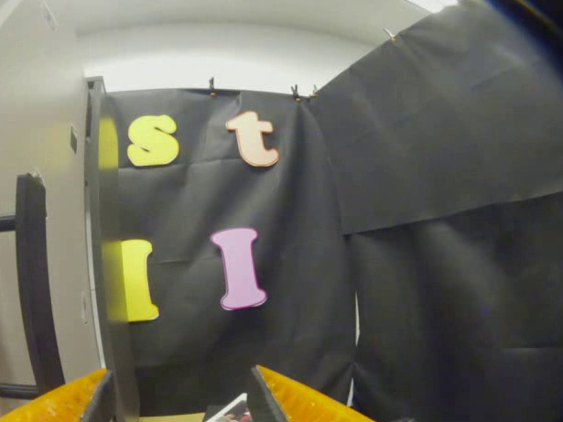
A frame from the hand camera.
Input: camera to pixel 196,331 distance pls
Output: Approximately 83.4 centimetres.
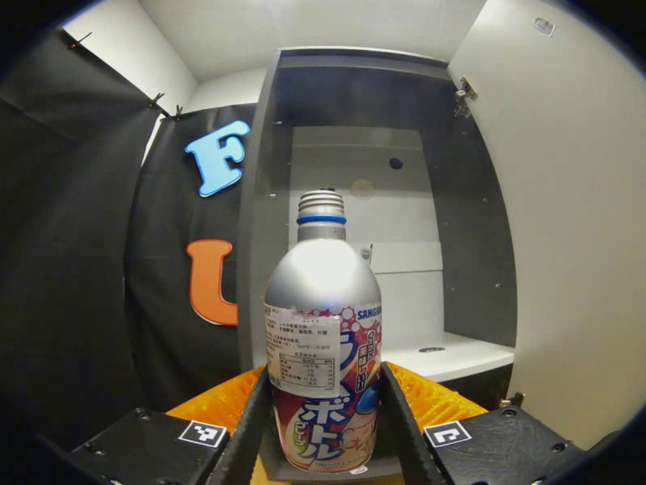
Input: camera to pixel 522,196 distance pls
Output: Approximately 26.1 centimetres.
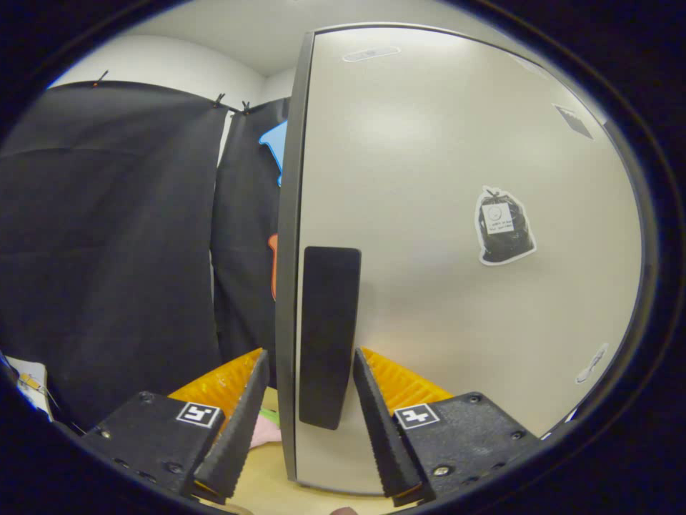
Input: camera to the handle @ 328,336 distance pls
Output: Approximately 12.2 centimetres.
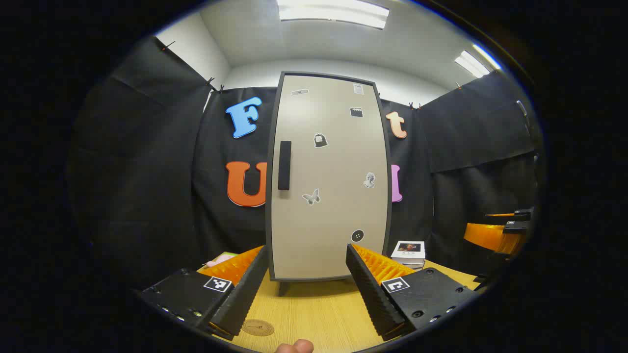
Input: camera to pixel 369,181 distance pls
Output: Approximately 44.1 centimetres.
